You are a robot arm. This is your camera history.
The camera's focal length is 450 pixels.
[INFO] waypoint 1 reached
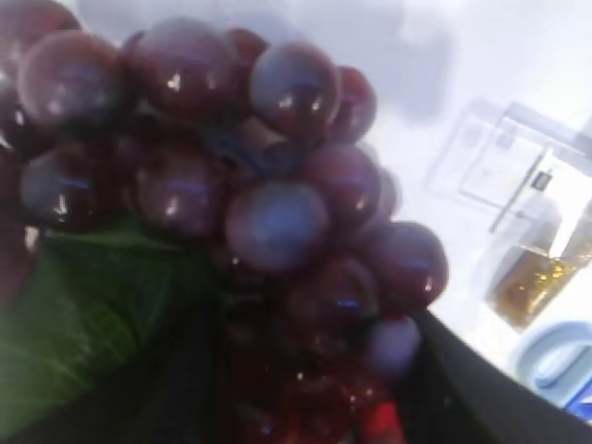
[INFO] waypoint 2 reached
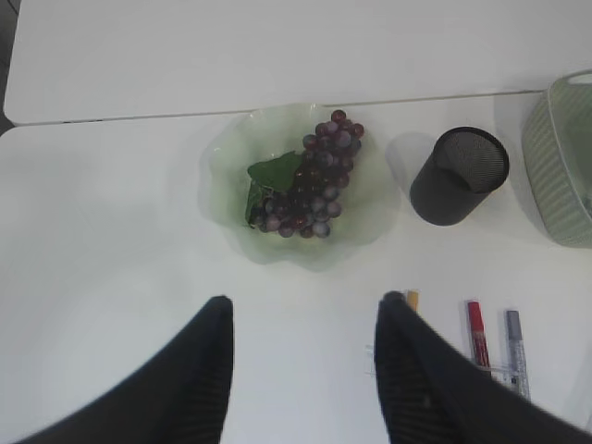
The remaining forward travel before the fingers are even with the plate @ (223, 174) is 42.1 cm.
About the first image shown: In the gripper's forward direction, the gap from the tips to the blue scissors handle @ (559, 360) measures 4.6 cm.
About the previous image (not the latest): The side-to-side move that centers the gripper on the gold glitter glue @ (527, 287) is 7.3 cm to the right.
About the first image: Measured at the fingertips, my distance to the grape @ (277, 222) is 4.9 cm.
